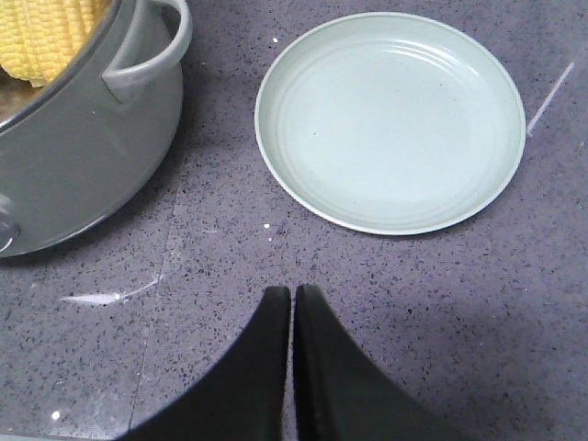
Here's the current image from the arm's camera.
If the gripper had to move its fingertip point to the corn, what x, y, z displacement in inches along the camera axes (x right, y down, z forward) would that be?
(-5.5, -5.1, 5.8)
